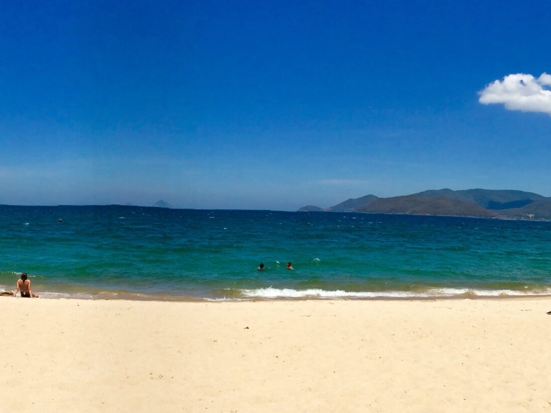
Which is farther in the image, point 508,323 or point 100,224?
point 100,224

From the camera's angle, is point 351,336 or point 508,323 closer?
point 351,336

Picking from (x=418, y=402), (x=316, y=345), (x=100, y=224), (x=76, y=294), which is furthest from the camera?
(x=100, y=224)

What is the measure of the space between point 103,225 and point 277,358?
57.9 metres

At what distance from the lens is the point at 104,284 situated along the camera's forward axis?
67.4 feet

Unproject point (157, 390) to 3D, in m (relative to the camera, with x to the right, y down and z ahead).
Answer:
(-1.58, 2.42, 7.45)

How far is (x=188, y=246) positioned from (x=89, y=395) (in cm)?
3095

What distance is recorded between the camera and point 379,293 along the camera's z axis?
72.1ft

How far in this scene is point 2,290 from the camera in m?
19.5

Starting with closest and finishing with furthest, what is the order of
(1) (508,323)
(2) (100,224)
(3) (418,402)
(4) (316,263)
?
(3) (418,402) → (1) (508,323) → (4) (316,263) → (2) (100,224)

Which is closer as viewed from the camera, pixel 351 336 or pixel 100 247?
pixel 351 336

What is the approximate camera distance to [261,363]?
353 inches

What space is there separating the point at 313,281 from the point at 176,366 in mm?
15756

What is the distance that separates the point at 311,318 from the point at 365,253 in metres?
24.7

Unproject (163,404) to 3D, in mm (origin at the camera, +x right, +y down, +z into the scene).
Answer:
(-1406, 2444, 7005)

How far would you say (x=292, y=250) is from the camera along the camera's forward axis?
38.6m

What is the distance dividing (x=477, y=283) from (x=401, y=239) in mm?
29987

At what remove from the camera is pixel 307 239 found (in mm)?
51166

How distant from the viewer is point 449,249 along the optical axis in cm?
4518

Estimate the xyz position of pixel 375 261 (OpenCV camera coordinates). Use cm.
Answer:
(503, 290, 3264)

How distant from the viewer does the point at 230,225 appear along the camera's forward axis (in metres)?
77.4

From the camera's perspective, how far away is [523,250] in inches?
1882

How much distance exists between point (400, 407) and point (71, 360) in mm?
4587
